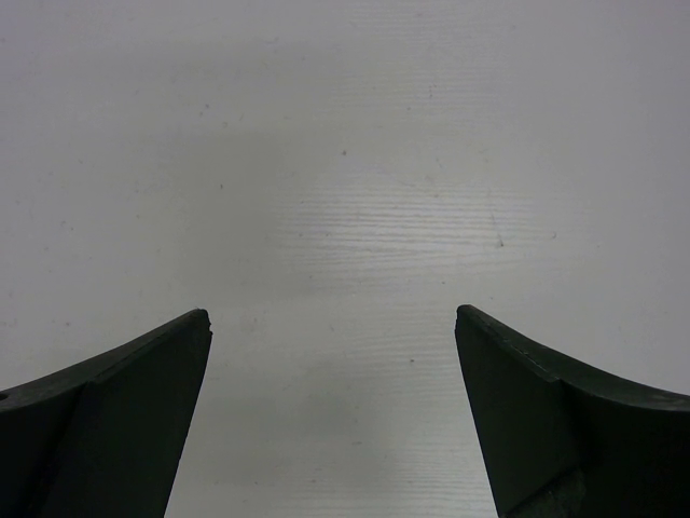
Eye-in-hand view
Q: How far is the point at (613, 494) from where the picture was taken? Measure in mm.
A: 64
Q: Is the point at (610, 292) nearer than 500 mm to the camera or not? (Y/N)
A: Y
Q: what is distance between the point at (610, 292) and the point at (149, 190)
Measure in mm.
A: 321
